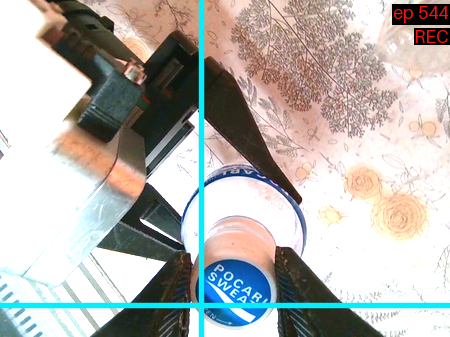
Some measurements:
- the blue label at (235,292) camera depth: 9 cm
